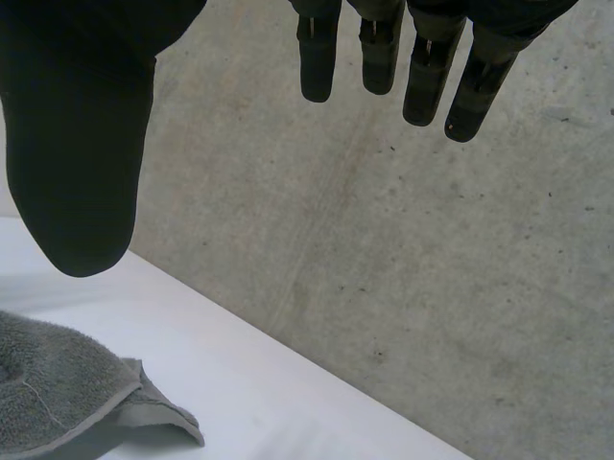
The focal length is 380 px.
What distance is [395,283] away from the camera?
677 millimetres

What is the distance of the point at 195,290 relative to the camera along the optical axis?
0.815m

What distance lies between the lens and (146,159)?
34.64 inches

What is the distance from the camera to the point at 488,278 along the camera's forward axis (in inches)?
24.65

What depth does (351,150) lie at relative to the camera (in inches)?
28.13

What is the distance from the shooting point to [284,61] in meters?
0.769

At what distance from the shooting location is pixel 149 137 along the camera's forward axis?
0.879 metres

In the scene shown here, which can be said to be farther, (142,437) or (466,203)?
(466,203)

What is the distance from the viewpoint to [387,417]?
634mm

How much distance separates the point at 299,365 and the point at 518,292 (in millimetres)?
390

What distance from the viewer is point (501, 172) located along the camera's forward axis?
0.626 metres

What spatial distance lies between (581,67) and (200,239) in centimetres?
75.6

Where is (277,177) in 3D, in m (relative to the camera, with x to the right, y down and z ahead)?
(-0.052, -0.099, 0.764)

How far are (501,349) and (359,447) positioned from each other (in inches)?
11.24

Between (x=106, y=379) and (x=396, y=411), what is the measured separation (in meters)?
0.517

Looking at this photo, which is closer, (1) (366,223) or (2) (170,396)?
(2) (170,396)

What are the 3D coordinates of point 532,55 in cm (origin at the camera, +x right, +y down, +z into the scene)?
(37.8, -28.3, 61.6)

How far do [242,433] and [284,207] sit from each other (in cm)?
42.5

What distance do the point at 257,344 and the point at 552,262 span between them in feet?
1.684

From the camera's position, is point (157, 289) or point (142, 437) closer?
point (142, 437)

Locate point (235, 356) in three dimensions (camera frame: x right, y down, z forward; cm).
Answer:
(-11.0, 21.1, 61.0)
